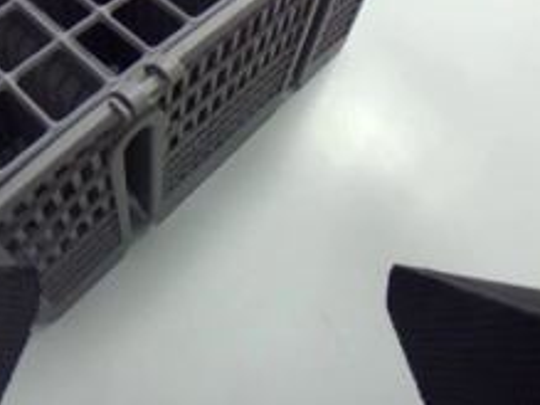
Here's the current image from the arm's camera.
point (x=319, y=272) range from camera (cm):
24
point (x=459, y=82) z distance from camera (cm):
30
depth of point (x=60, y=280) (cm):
19
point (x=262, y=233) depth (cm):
24
